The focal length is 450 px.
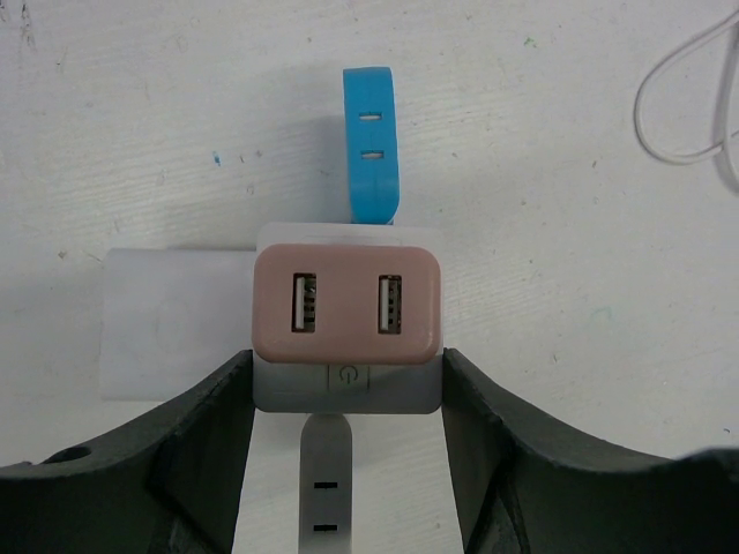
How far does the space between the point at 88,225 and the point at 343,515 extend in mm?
158

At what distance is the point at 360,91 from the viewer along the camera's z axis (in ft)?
0.48

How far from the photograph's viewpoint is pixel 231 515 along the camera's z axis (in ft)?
0.38

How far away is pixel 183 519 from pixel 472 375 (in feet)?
0.24

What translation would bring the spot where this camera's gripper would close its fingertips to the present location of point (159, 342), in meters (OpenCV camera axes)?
(-0.078, 0.000, 0.030)

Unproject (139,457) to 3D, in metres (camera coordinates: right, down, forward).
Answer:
(-0.038, 0.028, 0.071)

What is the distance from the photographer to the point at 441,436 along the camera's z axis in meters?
0.24

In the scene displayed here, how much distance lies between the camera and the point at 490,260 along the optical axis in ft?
0.75

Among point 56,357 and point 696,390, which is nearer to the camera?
point 56,357

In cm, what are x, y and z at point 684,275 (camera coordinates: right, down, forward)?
(17.5, -0.3, 25.4)

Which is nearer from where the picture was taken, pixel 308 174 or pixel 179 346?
pixel 179 346

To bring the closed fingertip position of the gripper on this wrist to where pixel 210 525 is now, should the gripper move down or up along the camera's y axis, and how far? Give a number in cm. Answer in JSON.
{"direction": "down", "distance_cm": 3.0}

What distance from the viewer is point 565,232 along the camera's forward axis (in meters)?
0.23

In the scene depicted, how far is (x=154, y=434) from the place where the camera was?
0.08 m

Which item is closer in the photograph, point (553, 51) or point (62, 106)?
point (62, 106)

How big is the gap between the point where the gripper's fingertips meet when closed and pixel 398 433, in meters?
0.10

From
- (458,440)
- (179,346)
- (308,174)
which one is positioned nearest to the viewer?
(458,440)

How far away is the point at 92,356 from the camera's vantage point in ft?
0.66

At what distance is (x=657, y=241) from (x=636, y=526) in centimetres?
24.4

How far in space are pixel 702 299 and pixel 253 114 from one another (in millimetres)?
265

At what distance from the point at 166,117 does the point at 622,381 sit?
273mm

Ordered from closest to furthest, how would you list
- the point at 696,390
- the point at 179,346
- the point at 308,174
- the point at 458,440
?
the point at 458,440 → the point at 179,346 → the point at 308,174 → the point at 696,390

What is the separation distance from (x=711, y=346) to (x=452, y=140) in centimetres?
20.1

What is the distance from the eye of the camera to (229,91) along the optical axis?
0.19 m

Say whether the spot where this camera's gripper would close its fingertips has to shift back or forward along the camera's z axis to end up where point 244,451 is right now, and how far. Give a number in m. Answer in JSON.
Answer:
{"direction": "back", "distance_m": 0.022}

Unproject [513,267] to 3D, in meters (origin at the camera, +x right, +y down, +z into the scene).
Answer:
(0.070, -0.007, 0.233)

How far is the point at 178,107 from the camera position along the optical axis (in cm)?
19.1
